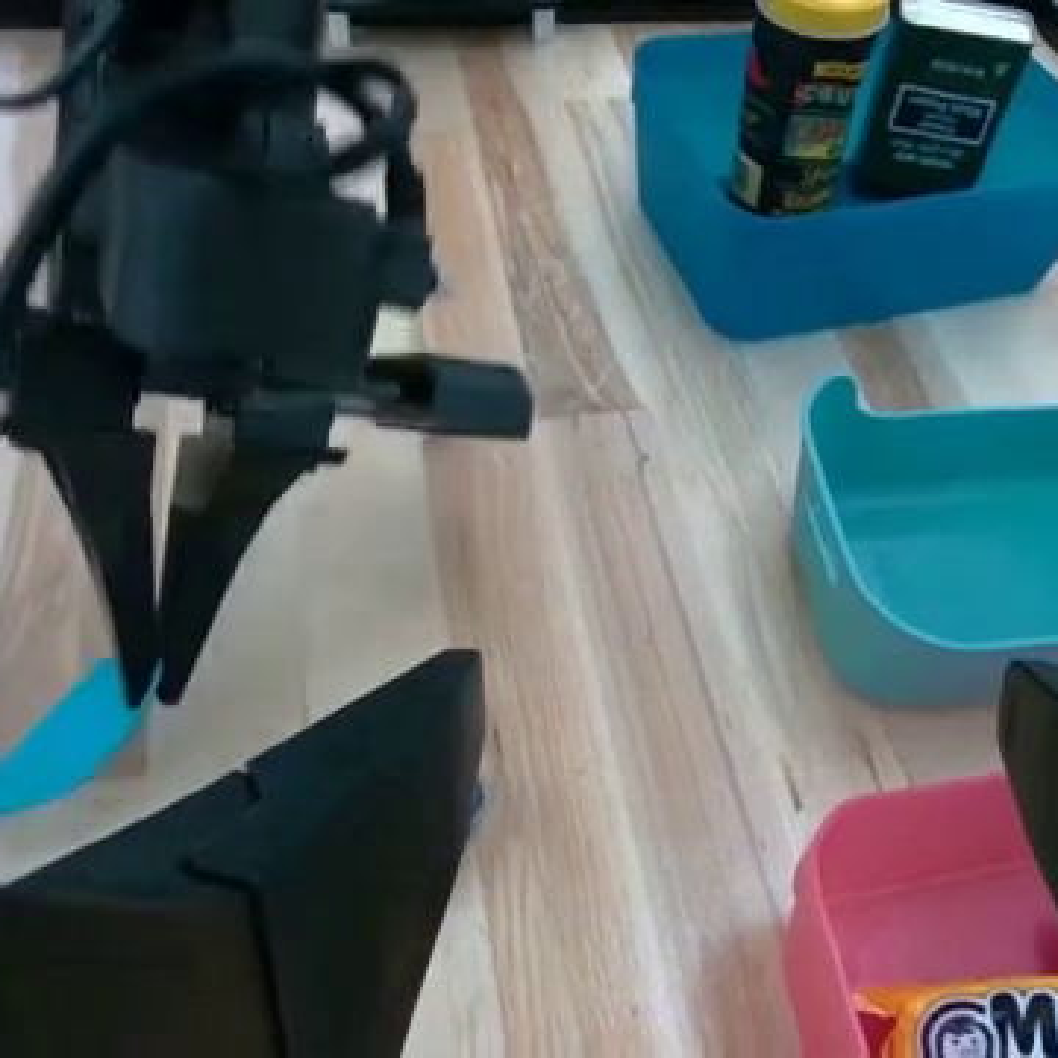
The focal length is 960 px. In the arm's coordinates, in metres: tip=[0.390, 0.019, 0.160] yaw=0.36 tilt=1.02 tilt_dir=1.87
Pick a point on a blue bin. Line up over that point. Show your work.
Blue bin: at (865, 263)
Going straight down, the gripper lands at: (632, 1010)
Error right in the picture ≈ 0.082 m
Error up in the picture ≈ 0.262 m
Picture right, in the arm's axes = (cos(yaw), sin(yaw)) = (cos(0.36), sin(0.36)) = (0.936, 0.352)
Picture up, in the arm's axes = (-sin(yaw), cos(yaw)) = (-0.352, 0.936)
Move = error right × picture right + error up × picture up = 0.082 × (0.936, 0.352) + 0.262 × (-0.352, 0.936) = (-0.015, 0.274) m
Target = tip + move = (0.390, 0.019) + (-0.015, 0.274) = (0.375, 0.293) m
Distance to move = √((-0.015)² + 0.274²) = 0.274 m
Lined up before moving (within 0.02 m)? 0.274 ≥ 0.02, so no
